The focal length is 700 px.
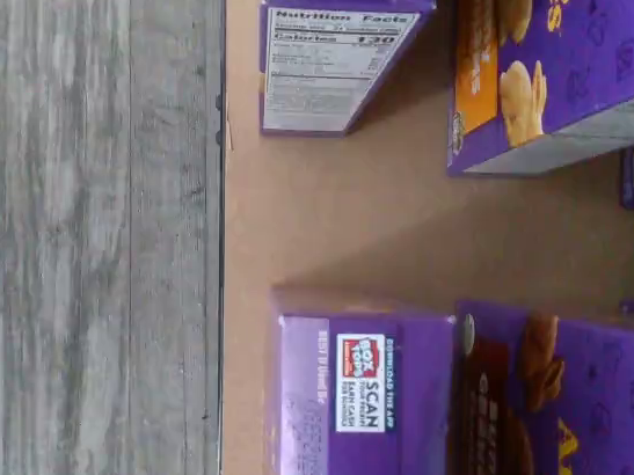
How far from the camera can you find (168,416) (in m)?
0.444

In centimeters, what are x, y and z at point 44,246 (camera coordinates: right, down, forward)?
(-17.2, 0.6, 44.3)

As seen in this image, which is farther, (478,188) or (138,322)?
(138,322)

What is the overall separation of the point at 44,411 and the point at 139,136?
0.602 feet

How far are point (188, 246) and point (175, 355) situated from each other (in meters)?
0.070

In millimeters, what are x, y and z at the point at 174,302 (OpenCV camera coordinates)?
(-91, 42, 447)

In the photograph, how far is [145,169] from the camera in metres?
0.448

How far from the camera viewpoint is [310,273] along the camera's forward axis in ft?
0.784

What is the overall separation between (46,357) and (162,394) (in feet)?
0.249

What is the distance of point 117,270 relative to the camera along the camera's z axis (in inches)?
17.53

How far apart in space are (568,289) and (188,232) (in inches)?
10.51

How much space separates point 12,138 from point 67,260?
84 mm

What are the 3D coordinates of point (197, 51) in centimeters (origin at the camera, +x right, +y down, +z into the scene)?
(-7.7, -11.9, 45.1)

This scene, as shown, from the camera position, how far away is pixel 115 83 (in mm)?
448

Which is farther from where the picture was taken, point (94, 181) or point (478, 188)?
point (94, 181)

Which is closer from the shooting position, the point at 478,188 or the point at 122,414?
the point at 478,188

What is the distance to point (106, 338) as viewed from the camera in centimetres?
44.4

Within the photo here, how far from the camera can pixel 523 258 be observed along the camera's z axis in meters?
0.244

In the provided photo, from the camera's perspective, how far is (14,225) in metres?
0.442

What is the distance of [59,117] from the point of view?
0.445 meters

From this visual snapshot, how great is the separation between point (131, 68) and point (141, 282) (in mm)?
136
